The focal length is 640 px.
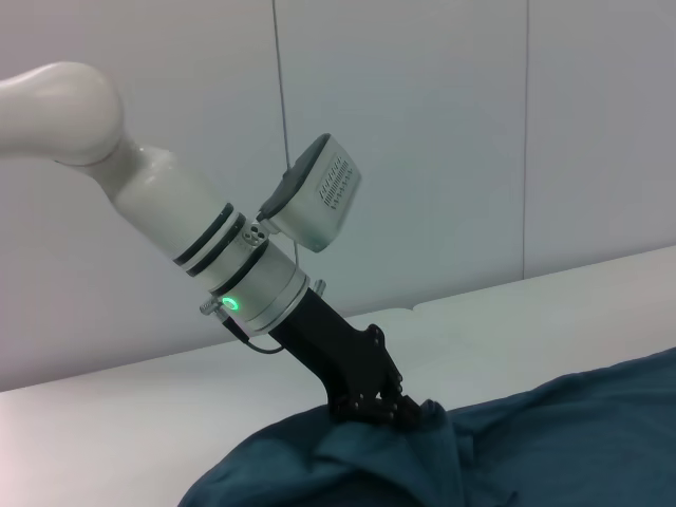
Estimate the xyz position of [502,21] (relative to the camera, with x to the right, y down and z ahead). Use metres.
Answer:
(0.217, -0.322, 0.888)

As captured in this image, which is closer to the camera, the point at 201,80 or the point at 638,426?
the point at 638,426

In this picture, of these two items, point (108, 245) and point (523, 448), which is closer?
point (523, 448)

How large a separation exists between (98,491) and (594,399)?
0.482 meters

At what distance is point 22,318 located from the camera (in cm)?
78.4

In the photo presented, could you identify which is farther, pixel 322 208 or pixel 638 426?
pixel 638 426

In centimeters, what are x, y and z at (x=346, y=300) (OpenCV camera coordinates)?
(0.3, 6.5, 91.9)

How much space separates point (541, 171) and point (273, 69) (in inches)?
17.65

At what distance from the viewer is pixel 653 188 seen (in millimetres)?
1085

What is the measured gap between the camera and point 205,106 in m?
0.773

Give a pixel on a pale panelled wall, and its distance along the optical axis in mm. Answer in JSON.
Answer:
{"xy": [444, 138], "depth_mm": 905}

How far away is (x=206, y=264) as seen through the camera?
1.479 feet

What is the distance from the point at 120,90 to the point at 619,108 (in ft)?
2.413

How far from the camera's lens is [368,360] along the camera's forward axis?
50.2cm

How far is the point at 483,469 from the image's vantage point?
558mm

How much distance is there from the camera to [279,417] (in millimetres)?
669

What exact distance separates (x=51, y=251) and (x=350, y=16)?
46.4 centimetres

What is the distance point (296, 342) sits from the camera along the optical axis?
48.3cm
